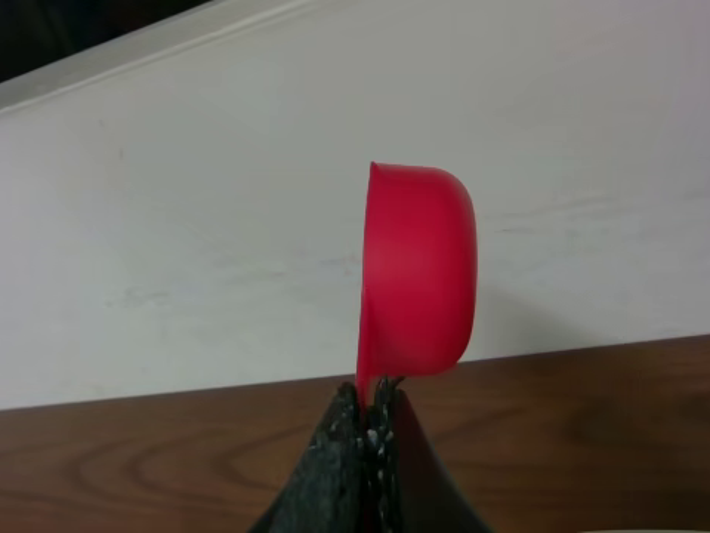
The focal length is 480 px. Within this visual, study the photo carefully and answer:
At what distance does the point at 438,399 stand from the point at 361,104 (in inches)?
10.99

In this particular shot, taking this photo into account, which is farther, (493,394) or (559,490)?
(493,394)

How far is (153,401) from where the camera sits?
598 millimetres

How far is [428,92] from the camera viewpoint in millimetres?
362

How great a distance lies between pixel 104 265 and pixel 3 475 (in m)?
0.299

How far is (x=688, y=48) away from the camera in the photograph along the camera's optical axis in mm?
320

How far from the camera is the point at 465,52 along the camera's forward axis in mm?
344

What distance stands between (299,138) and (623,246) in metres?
0.287

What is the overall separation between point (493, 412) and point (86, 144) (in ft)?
1.441

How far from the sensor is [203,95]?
39.1 centimetres

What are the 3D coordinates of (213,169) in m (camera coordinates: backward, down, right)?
(-0.424, -0.086, -0.125)

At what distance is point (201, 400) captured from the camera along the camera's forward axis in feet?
1.872

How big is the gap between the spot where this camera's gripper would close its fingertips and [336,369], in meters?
0.440

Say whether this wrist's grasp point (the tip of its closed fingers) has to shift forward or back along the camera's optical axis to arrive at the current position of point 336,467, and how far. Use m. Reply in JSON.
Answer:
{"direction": "back", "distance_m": 0.024}

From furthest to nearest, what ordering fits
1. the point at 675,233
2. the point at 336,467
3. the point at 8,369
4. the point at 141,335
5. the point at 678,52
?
the point at 8,369 → the point at 141,335 → the point at 675,233 → the point at 678,52 → the point at 336,467

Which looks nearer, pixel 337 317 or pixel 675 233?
pixel 675 233

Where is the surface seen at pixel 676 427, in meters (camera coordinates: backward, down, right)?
(-0.366, 0.124, 0.249)

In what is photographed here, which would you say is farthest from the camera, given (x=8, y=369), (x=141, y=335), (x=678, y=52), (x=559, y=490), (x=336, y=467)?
(x=8, y=369)

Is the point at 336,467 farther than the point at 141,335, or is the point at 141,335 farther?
the point at 141,335

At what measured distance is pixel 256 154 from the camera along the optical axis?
411mm

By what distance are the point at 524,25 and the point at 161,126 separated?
29.9 cm

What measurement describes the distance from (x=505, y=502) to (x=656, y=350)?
203 mm

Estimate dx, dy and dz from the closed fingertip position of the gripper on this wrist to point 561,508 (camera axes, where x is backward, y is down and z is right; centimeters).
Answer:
(-24.7, 14.0, 14.8)

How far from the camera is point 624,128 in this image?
0.353m

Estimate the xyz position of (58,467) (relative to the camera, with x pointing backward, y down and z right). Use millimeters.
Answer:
(-550, 231, -341)

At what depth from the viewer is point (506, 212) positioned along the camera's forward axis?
402 mm

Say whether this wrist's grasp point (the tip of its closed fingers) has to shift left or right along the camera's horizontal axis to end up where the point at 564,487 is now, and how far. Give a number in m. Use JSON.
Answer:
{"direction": "right", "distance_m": 0.155}
